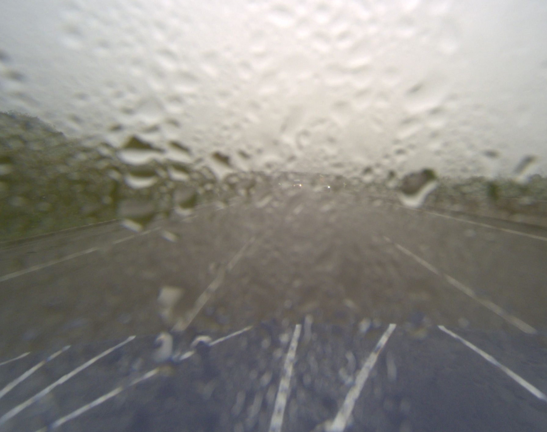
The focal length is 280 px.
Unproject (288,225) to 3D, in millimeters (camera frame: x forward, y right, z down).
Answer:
(11065, 678, 320)

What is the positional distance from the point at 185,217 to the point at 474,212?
526 inches

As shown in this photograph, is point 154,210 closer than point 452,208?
No

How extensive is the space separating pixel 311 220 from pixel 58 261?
831 centimetres

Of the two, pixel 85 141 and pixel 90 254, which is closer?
pixel 90 254

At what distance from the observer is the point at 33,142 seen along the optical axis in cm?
2912

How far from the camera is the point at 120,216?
15.6 metres

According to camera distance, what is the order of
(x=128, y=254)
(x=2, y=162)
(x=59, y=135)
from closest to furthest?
(x=128, y=254), (x=2, y=162), (x=59, y=135)

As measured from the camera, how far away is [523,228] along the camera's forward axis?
8071 millimetres

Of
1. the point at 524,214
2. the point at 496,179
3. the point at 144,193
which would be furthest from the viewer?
the point at 144,193

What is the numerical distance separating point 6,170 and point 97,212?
182 inches

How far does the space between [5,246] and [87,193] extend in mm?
9900

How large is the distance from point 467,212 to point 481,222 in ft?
5.03

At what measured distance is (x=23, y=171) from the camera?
53.6 ft

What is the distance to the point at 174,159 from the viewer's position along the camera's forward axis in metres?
59.9

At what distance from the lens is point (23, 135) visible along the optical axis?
27260mm

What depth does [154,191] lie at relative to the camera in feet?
81.1

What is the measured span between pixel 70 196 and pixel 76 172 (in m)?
3.06

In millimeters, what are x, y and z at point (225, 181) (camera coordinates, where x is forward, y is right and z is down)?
(53635, -8896, -6864)

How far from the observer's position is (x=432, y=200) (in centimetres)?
1428

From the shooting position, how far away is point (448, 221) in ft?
33.3

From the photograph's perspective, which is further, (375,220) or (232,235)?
(375,220)

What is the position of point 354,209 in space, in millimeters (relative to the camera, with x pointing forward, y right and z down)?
(15819, 4783, -420)
